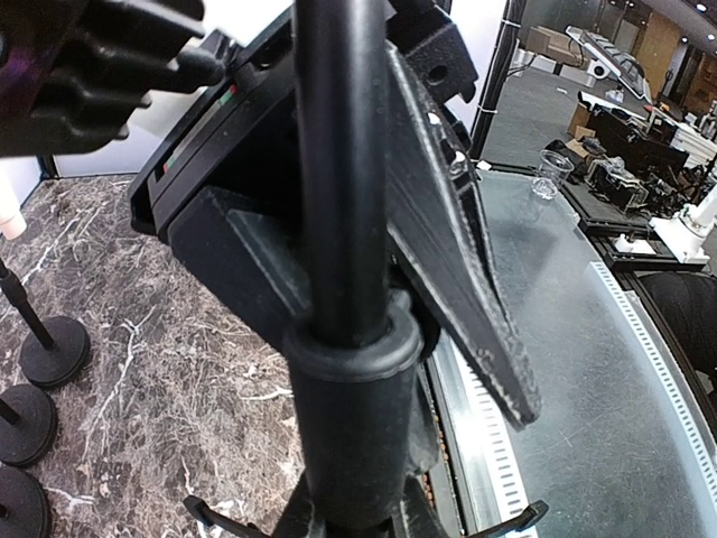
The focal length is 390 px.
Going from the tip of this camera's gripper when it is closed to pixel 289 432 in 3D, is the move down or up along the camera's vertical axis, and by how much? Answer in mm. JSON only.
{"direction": "down", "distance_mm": 120}

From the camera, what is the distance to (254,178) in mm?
84

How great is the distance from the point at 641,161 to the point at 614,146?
11.65 inches

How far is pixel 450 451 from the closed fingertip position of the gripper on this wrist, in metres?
0.349

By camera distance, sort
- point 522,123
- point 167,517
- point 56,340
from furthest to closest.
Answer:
1. point 522,123
2. point 56,340
3. point 167,517

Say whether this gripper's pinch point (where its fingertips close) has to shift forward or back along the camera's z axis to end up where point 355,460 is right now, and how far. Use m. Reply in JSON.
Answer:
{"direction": "back", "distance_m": 0.040}

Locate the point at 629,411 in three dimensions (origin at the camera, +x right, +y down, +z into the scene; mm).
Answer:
(409, 206, 432)

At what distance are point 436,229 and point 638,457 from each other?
556 mm

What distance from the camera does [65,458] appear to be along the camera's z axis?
311mm

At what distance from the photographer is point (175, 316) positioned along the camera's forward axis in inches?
18.62

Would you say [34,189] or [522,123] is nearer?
[34,189]

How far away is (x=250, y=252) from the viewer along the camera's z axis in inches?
2.98

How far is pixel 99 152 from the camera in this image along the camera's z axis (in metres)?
0.731

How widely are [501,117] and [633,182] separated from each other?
138.8 centimetres

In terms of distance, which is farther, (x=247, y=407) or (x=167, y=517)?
(x=247, y=407)

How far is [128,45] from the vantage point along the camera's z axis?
0.041 metres

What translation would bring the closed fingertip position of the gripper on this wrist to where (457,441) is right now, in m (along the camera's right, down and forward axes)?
(0.121, 0.139, 0.305)

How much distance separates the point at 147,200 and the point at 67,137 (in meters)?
0.053

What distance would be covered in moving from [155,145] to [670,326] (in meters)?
1.137

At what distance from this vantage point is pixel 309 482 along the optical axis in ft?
0.198

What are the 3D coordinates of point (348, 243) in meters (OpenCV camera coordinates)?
(0.000, -0.003, 0.043)

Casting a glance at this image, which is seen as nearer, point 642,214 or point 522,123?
point 642,214

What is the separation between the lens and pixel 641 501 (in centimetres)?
33.3

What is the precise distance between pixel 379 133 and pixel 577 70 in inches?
35.26

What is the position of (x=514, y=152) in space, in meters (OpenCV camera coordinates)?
(1.278, -0.909, 2.690)

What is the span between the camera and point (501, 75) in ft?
2.272

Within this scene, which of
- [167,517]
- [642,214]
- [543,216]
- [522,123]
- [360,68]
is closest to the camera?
[360,68]
